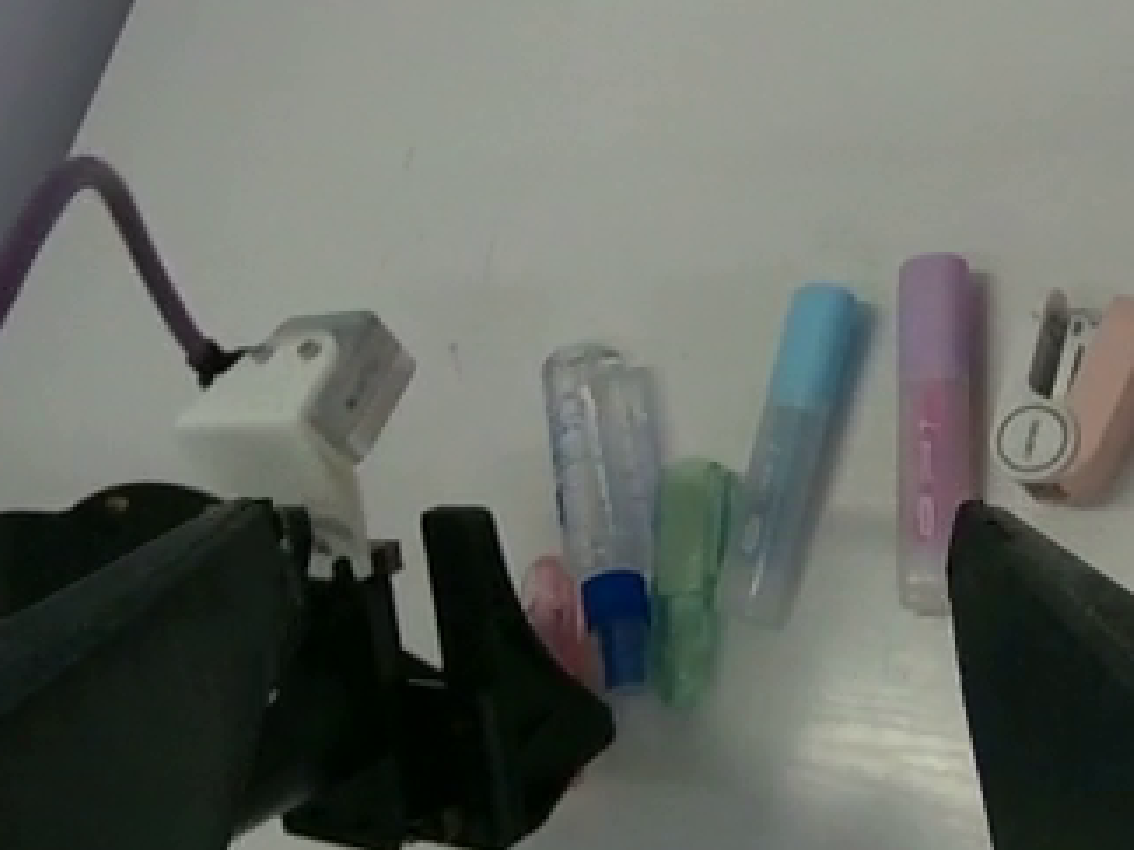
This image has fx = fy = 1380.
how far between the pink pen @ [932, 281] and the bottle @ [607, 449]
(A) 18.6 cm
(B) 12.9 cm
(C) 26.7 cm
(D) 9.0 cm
(B) 12.9 cm
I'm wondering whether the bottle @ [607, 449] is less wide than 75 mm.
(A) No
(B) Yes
(B) Yes
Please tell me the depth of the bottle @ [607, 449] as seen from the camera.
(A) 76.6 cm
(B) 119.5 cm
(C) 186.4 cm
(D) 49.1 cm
(D) 49.1 cm
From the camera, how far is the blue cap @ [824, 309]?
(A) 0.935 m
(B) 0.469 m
(B) 0.469 m
